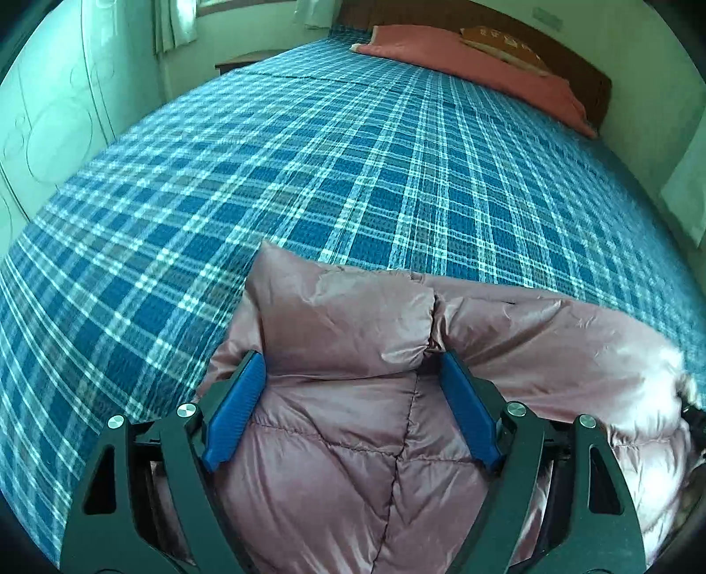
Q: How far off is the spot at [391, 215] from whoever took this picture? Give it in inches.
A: Approximately 6.6 in.
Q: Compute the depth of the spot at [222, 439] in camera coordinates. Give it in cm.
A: Approximately 6.4 cm.
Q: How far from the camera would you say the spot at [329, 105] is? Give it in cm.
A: Approximately 27.2 cm.
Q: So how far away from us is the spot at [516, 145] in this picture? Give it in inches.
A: Approximately 11.4 in.
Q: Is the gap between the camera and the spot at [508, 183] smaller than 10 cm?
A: No.
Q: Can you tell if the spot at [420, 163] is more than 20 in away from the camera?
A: No.
